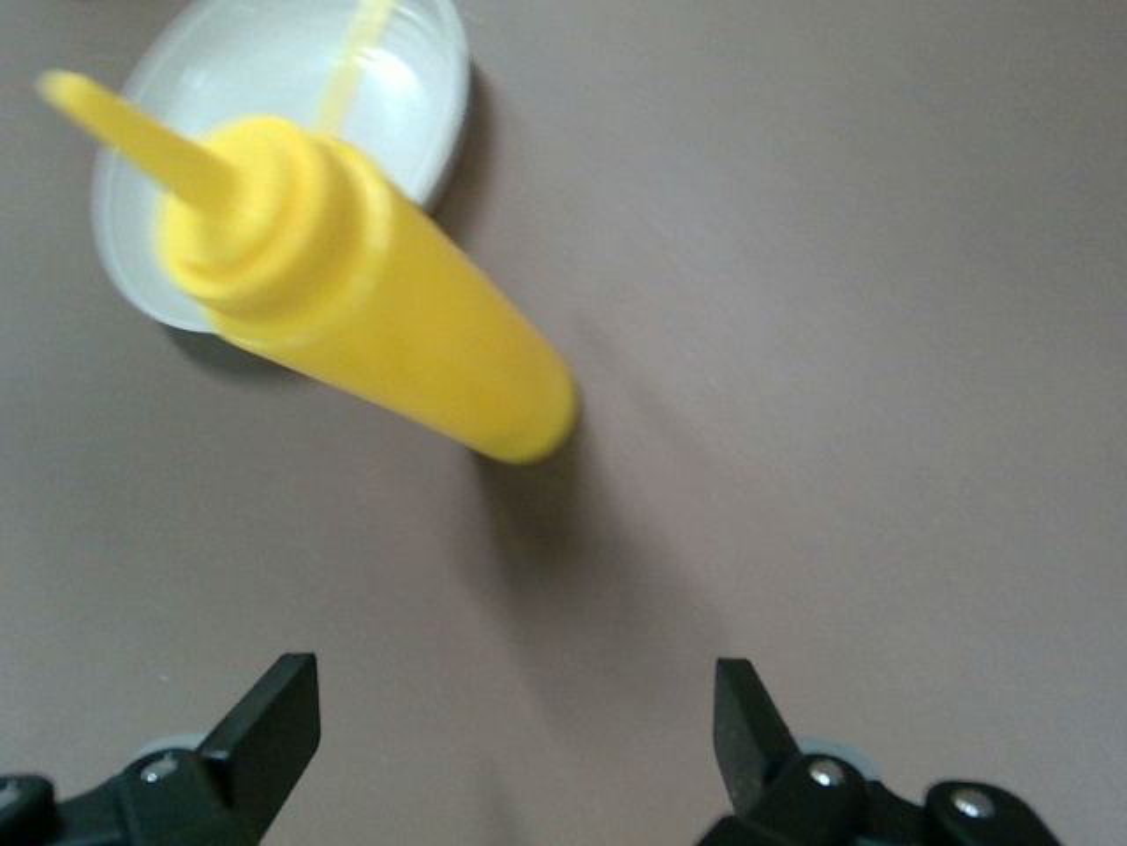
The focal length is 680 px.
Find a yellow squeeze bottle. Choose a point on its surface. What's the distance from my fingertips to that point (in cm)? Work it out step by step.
Where the fingertips would meet: at (522, 674), depth ≈ 16.4 cm
Yellow squeeze bottle: at (310, 263), depth ≈ 12.5 cm
Forward = object depth − fingertip depth = 12.5 − 16.4 = -3.9 cm
Right of the fingertips ≈ -3.7 cm
Down from the fingertips ≈ -9.0 cm
Distance = √(forward² + right² + down²) = √((-3.9)² + (-3.7)² + (-9.0)²) = 10.5 cm
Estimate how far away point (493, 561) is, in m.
0.252
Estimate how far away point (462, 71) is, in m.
0.288
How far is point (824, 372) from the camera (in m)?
0.232
